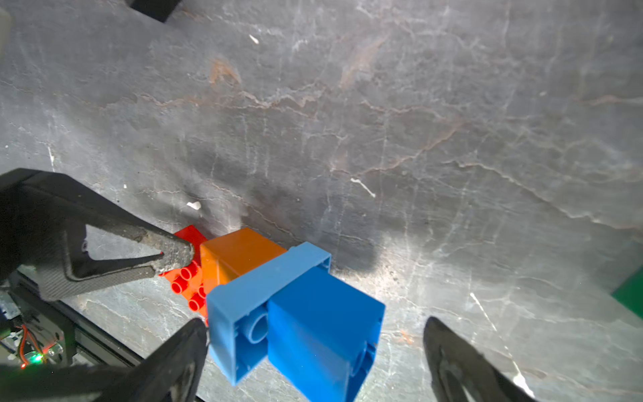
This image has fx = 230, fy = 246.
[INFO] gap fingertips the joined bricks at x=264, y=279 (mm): 30
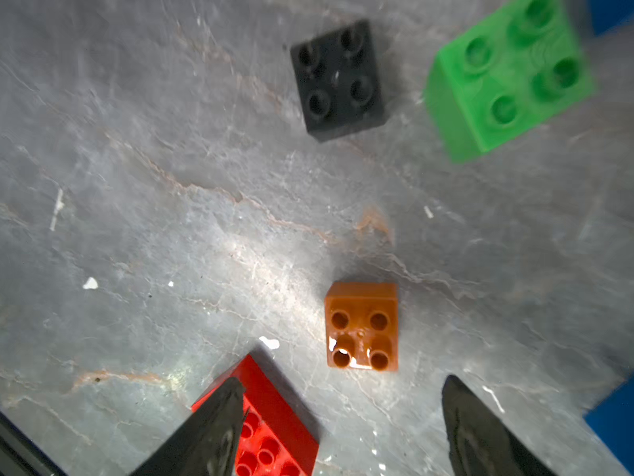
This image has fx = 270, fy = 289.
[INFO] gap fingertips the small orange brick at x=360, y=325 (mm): 25
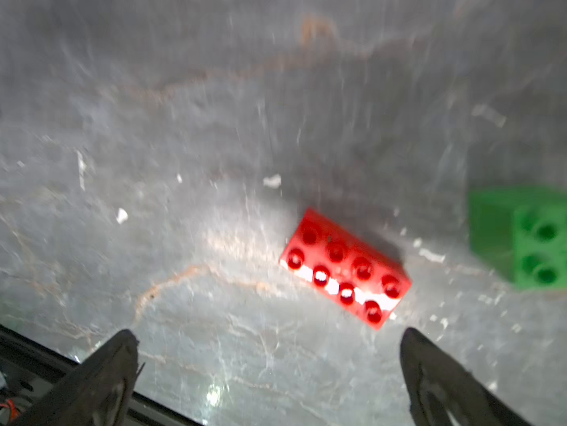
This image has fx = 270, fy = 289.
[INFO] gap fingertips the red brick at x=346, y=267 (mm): 64
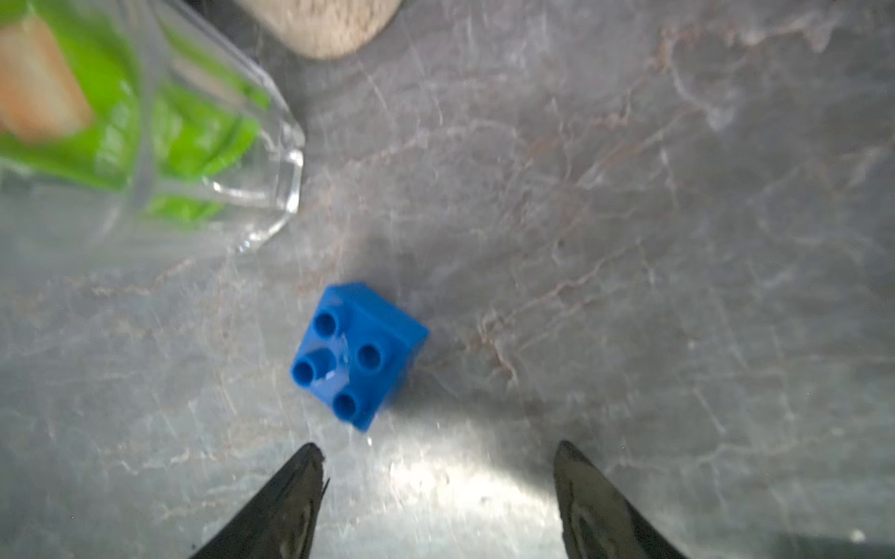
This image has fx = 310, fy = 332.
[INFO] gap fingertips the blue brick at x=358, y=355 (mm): 39
